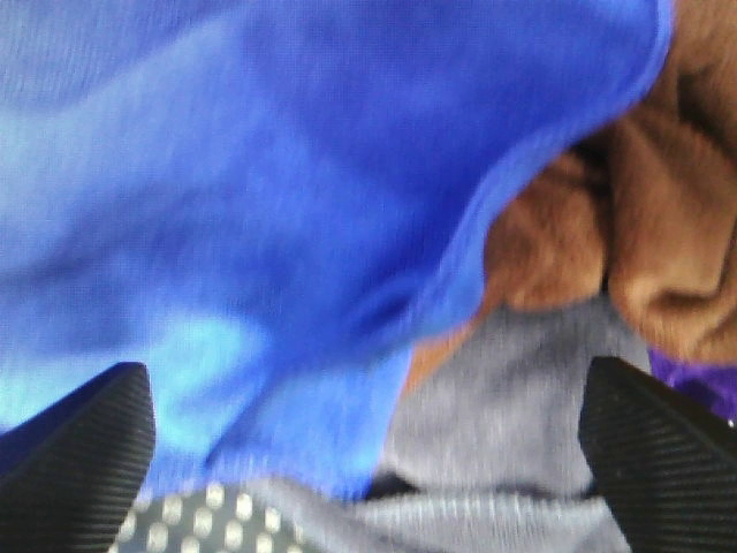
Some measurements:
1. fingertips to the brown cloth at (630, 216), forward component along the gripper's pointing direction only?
The brown cloth at (630, 216) is 0.029 m ahead.
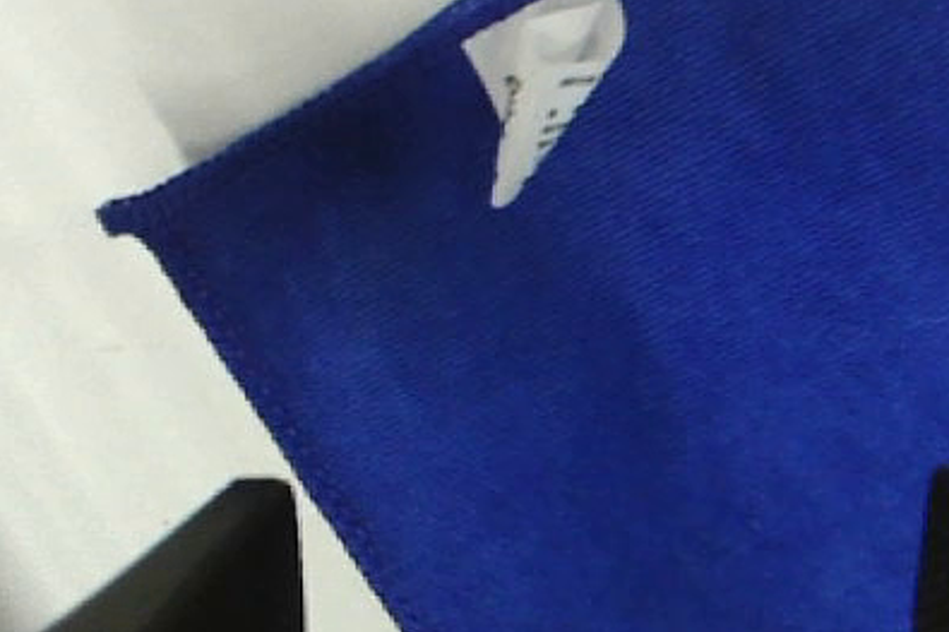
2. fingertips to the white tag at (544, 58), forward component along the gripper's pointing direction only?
The white tag at (544, 58) is 0.082 m ahead.
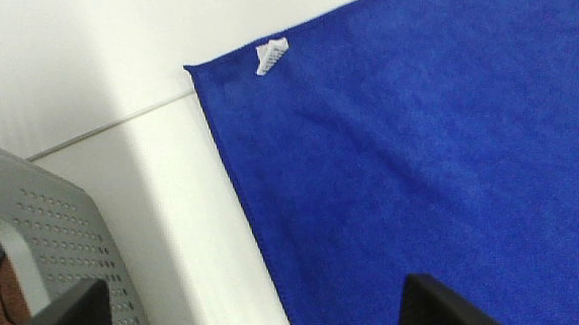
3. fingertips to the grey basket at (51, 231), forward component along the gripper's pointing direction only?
The grey basket at (51, 231) is 0.135 m ahead.
